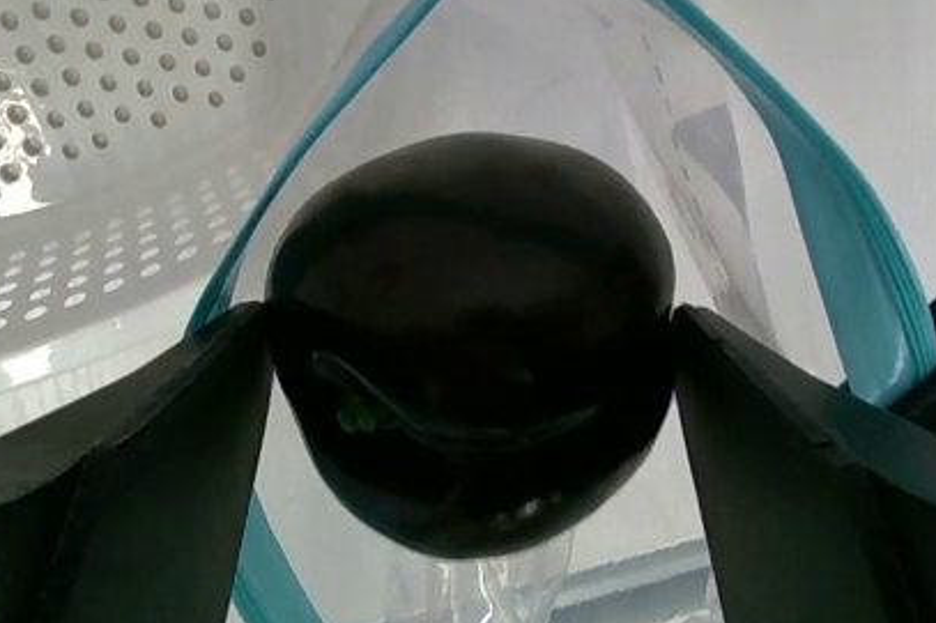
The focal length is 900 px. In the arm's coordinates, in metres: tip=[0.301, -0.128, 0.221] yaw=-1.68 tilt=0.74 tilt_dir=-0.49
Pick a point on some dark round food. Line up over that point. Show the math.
Dark round food: pixel (465, 295)
Where the gripper would land: (479, 326)
Gap right in the picture ≈ -0.009 m
Gap up in the picture ≈ 0.012 m
Picture right, in the arm's axes = (cos(yaw), sin(yaw)) = (cos(-1.68), sin(-1.68)) = (-0.109, -0.994)
Picture up, in the arm's axes = (-sin(yaw), cos(yaw)) = (0.994, -0.109)
Move = gap right * picture right + gap up * picture up = -0.009 * (-0.109, -0.994) + 0.012 * (0.994, -0.109) = (0.013, 0.008) m
Target = tip + move = (0.301, -0.128) + (0.013, 0.008) = (0.314, -0.120) m
Length of the move = sqrt(0.013^2 + 0.008^2) = 0.015 m
Lined up to begin with (within 0.02 m)? 0.015 < 0.02, so yes
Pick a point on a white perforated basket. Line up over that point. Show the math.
White perforated basket: pixel (51, 111)
Where the gripper would land: (479, 326)
Gap right in the picture ≈ -0.088 m
Gap up in the picture ≈ 0.020 m
Picture right, in the arm's axes = (cos(yaw), sin(yaw)) = (cos(-1.68), sin(-1.68)) = (-0.109, -0.994)
Picture up, in the arm's axes = (-sin(yaw), cos(yaw)) = (0.994, -0.109)
Move = gap right * picture right + gap up * picture up = -0.088 * (-0.109, -0.994) + 0.020 * (0.994, -0.109) = (0.029, 0.085) m
Target = tip + move = (0.301, -0.128) + (0.029, 0.085) = (0.330, -0.043) m
Length of the move = sqrt(0.029^2 + 0.085^2) = 0.090 m
Lined up to begin with (within 0.02 m)? 0.090 >= 0.02, so no
